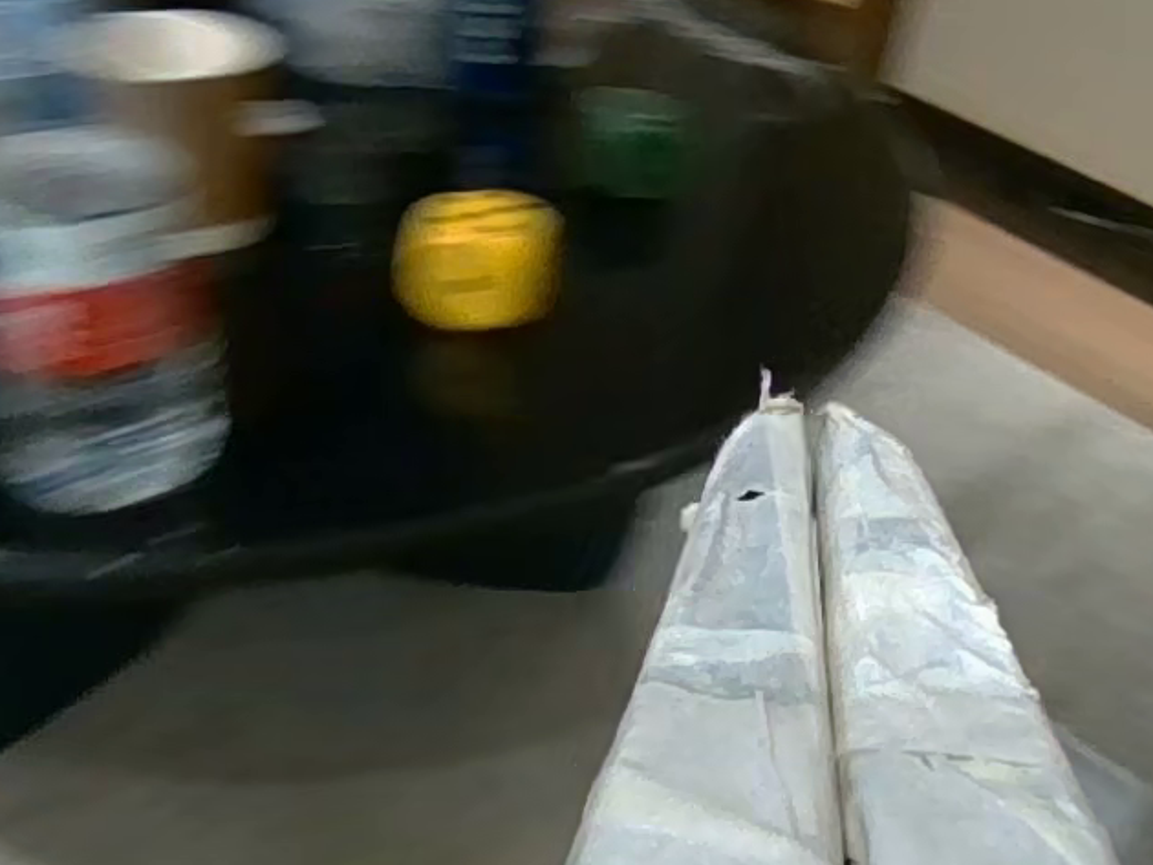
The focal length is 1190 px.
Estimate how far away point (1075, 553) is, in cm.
121.2
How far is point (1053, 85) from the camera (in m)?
1.71
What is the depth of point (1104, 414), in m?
1.42
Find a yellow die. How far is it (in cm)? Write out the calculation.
Location: (478, 238)
Opposite edges: (477, 191), (477, 330)
Apparent size = 330 - 191 = 139 px
Physical size ≈ 6.4 cm
Distance = focal length × physical size / apparent size = 1190 × 6.4 / 139 = 54.8 cm
